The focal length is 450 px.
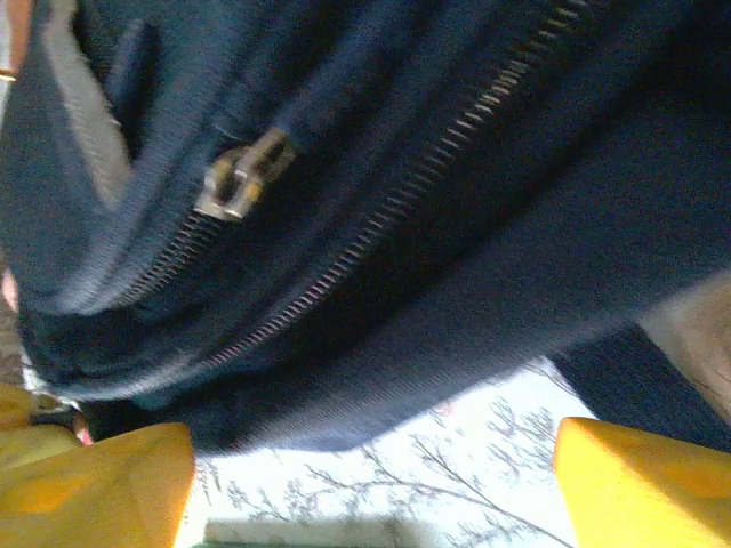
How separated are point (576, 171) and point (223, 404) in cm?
9.0

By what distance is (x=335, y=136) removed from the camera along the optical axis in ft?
0.234

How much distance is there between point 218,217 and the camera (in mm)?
77

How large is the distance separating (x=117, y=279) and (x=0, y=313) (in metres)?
0.750

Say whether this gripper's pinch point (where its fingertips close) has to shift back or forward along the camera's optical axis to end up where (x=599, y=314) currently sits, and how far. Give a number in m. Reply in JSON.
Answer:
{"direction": "back", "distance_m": 0.021}

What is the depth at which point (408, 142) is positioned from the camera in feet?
0.230

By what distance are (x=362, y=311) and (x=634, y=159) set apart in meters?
0.053

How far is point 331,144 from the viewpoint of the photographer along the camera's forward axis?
2.83 inches

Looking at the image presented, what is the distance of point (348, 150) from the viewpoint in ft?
0.237

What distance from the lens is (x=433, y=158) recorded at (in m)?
0.071

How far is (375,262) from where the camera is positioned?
8.2 cm

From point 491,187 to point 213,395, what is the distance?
3.11 inches

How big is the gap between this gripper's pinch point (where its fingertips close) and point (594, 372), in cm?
7.3

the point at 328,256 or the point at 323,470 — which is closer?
the point at 328,256

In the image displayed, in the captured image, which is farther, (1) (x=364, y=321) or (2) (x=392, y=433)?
(2) (x=392, y=433)

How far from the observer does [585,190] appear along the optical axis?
0.236 ft

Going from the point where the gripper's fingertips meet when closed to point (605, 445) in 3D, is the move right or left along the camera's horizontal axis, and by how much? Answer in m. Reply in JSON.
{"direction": "right", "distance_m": 0.040}

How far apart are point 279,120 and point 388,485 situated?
0.524 ft

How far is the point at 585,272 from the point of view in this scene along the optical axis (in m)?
0.071

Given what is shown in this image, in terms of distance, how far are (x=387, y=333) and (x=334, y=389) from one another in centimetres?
1.7

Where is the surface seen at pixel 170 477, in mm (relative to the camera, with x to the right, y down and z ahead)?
(-38, 39, 84)

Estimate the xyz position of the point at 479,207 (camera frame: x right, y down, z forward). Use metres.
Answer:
(0.019, -0.012, 0.078)

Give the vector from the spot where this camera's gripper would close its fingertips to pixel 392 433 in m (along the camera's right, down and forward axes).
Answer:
(0.008, 0.029, 0.086)

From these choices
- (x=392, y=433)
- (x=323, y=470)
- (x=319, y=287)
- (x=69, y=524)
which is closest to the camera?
(x=69, y=524)

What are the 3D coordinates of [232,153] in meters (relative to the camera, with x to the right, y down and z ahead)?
(-0.022, -0.020, 0.073)

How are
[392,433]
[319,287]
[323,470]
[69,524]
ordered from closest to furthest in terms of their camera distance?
[69,524] → [319,287] → [392,433] → [323,470]

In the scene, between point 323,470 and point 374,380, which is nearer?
point 374,380
